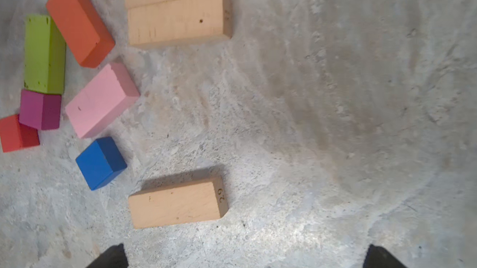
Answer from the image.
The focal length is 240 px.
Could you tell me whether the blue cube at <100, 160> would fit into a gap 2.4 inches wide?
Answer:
Yes
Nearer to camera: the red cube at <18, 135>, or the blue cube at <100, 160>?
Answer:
blue cube
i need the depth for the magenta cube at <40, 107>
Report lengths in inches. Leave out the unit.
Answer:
8
